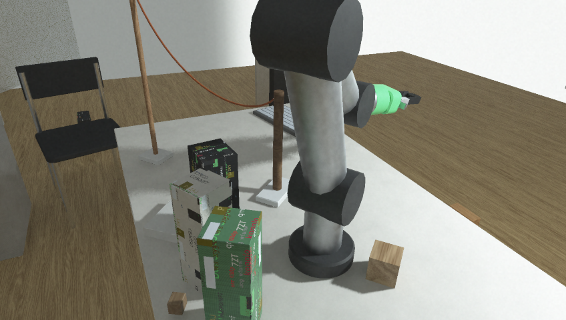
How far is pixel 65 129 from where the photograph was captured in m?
2.290

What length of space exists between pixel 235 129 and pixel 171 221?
0.521m

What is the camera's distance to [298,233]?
0.739m

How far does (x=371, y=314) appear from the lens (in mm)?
620

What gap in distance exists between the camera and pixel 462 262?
0.730 metres

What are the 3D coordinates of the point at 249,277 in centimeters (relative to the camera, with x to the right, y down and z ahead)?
(-4.2, 15.1, 48.8)

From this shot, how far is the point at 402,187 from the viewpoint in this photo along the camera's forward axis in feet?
3.153

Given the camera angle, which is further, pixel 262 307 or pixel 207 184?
pixel 262 307

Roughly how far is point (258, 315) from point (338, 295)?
0.490ft

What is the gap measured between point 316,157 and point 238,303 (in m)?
0.229

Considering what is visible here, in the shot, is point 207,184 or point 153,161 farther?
point 153,161

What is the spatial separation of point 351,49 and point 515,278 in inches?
21.51

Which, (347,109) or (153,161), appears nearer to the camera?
(347,109)

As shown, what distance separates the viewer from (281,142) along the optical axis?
0.852 meters

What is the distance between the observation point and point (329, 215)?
0.624 meters

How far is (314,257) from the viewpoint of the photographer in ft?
2.238

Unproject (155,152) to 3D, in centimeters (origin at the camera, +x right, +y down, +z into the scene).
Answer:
(-35.1, -2.1, 105.0)
